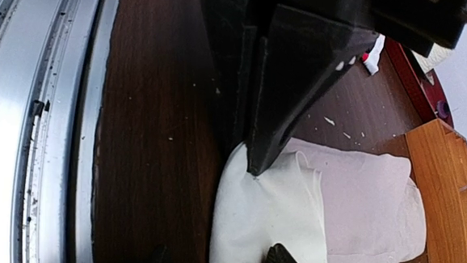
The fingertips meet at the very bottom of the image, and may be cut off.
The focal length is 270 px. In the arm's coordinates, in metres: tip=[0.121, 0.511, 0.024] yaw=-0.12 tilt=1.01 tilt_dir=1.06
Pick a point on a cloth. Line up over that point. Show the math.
Cloth: at (269, 209)
Going straight down, the gripper lands at: (200, 257)
Error right in the picture ≈ 0.028 m
Error up in the picture ≈ 0.020 m
Picture right, in the arm's axes = (cos(yaw), sin(yaw)) = (cos(-0.12), sin(-0.12)) = (0.993, -0.120)
Picture up, in the arm's axes = (-sin(yaw), cos(yaw)) = (0.120, 0.993)
Move = error right * picture right + error up * picture up = 0.028 * (0.993, -0.120) + 0.020 * (0.120, 0.993) = (0.030, 0.017) m
New position = tip + move = (0.121, 0.511) + (0.030, 0.017) = (0.151, 0.528) m
Length of the move = sqrt(0.030^2 + 0.017^2) = 0.034 m
Lined up before moving (within 0.02 m)? 0.034 >= 0.02, so no
